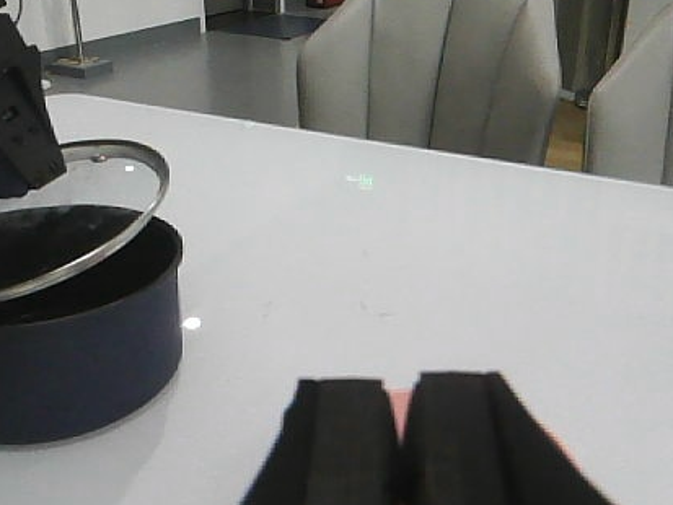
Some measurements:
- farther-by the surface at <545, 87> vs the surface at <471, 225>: 492 mm.
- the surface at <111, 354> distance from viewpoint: 477 mm.
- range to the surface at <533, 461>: 121 mm.
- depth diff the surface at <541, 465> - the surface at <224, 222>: -660 mm.
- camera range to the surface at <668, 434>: 494 mm.
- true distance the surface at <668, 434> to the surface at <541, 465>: 421 mm.
